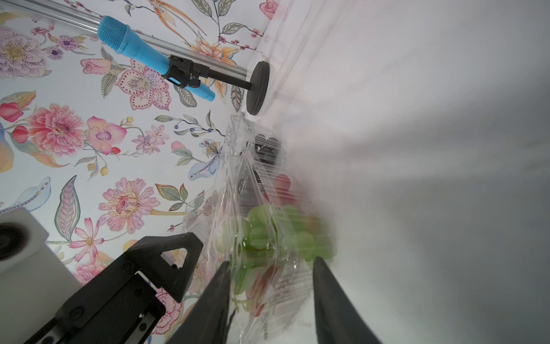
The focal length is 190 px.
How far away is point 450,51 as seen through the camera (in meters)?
0.096

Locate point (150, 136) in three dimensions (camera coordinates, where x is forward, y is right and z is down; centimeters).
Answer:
(59.5, -36.6, -8.2)

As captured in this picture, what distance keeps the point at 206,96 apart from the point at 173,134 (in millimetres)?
222

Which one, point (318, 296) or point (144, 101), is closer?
point (318, 296)

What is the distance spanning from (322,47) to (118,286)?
11.15 inches

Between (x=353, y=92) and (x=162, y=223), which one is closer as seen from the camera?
(x=353, y=92)

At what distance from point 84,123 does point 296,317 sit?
69.1cm

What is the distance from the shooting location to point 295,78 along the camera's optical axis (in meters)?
0.265

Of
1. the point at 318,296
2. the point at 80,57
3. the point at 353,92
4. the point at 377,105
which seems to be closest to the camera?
the point at 318,296

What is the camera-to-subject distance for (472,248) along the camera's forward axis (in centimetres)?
8.1

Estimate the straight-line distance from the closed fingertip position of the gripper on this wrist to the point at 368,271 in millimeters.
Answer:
70

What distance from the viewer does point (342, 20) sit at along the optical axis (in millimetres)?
186

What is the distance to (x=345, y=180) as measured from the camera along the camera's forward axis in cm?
15.1

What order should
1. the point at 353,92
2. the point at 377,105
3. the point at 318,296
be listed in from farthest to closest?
the point at 353,92 → the point at 377,105 → the point at 318,296

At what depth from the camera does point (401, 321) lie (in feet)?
0.334

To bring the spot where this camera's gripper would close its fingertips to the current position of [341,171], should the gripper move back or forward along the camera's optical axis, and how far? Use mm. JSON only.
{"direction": "forward", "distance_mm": 60}

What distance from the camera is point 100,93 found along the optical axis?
55.3cm

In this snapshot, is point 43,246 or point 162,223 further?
point 162,223

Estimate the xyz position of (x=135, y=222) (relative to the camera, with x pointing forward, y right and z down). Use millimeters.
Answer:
(573, -396, 158)

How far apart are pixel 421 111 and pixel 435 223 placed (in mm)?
55

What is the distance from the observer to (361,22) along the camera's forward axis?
16.0 centimetres

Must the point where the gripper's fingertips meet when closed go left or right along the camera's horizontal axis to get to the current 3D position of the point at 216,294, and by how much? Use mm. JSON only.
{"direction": "left", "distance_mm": 21}

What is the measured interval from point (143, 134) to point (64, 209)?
10.59 inches

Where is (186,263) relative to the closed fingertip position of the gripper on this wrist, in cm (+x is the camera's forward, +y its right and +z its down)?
(5.9, -6.6, 2.3)

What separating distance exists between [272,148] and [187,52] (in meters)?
0.525

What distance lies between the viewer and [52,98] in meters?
0.515

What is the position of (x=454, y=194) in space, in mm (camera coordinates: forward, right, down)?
(88, 85, 13)
